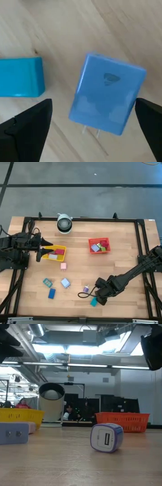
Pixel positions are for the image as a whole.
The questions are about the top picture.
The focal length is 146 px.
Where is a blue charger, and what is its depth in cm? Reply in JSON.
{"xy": [107, 99], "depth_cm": 10.3}
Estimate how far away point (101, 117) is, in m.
0.106
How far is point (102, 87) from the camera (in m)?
0.101
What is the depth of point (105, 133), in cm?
14.5
